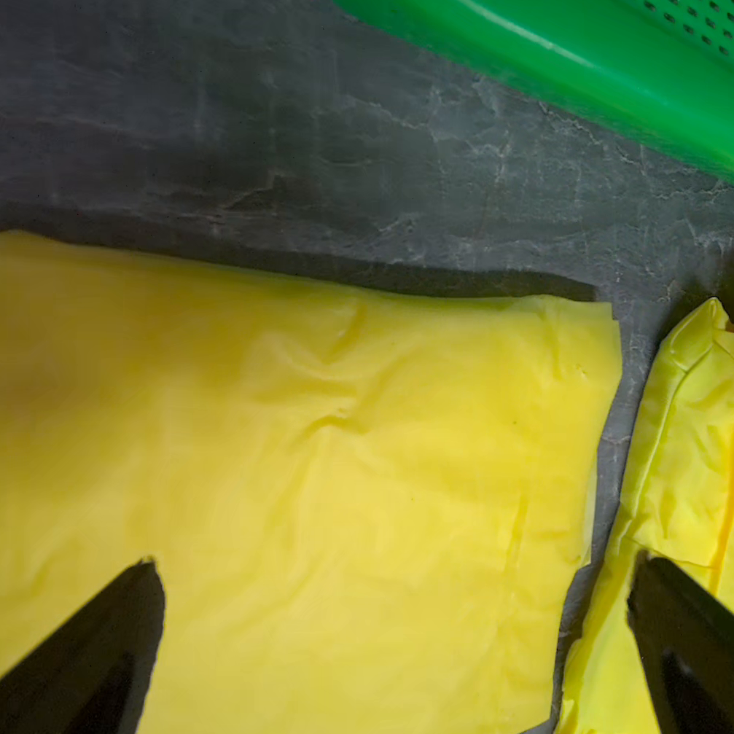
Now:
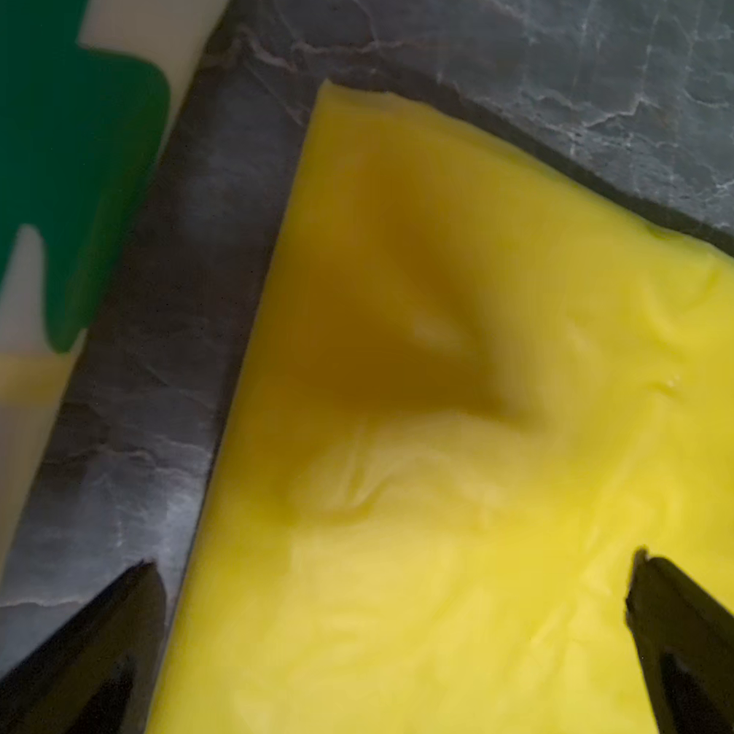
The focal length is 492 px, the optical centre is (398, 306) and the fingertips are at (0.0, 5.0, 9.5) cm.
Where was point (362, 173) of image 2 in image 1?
out of view
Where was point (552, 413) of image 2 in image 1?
[213, 468]
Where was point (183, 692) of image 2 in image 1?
out of view
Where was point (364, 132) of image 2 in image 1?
out of view
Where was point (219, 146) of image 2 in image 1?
out of view
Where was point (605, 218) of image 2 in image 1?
[228, 293]
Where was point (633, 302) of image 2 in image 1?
[283, 354]
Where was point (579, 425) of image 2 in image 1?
[251, 471]
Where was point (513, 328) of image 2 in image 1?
[156, 402]
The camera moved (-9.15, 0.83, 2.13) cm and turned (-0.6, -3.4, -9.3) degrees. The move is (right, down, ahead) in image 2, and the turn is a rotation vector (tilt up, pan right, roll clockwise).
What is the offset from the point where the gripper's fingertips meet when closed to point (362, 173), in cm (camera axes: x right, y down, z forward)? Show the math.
Match in image 1: out of view, so can't triangulate
Depth ≈ 10.8 cm
Right of the camera ≈ -0.8 cm
Down from the camera ≈ -2.7 cm
Offset = (right, down, depth) − fingertips = (-0.8, -2.7, 10.8) − (0.0, 5.0, 9.5) = (-0.8, -7.7, 1.3) cm
Between the fingers? no
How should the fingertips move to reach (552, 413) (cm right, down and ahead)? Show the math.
Match in image 1: (213, 468)
Lens distortion: small
Corrected for the turn = (213, 468) rotated by (0.6, 3.4, 9.3) degrees = (223, 430)
Shift in x = 223 − 552 = -329 px
Pixels from centre = 223 − 398 = -175 px
Depth = (focal length × move right − pixels from centre × move ahead) ÷ shift = (492 × (-9.15) − (-175) × 2.13) ÷ (-329) = (-4501.8 − (-372.75)) ÷ (-329) = -4129.05 ÷ (-329) = 12.6 cm
Right of the camera = (x − centre x) × depth ÷ focal length = (552 − 398) × 12.6 ÷ 492 = 3.9 cm
Down from the camera = (y − centre y) × depth ÷ focal length = (413 − 306) × 12.6 ÷ 492 = 2.7 cm
Offset = (right, down, depth) − fingertips = (3.9, 2.7, 12.6) − (0.0, 5.0, 9.5) = (3.9, -2.3, 3.1) cm
Between the fingers? no
